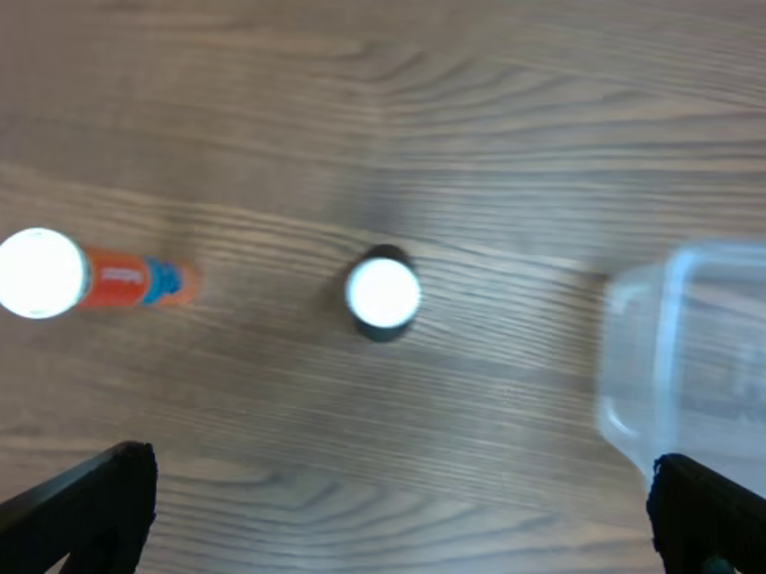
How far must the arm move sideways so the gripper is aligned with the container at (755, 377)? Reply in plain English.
My estimate is 0.230 m to the right.

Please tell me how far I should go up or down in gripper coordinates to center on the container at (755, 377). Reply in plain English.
Shift 0.126 m down.

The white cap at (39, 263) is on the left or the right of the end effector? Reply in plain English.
That's left.

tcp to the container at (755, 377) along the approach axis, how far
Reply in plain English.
Close to 0.204 m.

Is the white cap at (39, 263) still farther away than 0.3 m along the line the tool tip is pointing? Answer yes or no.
no

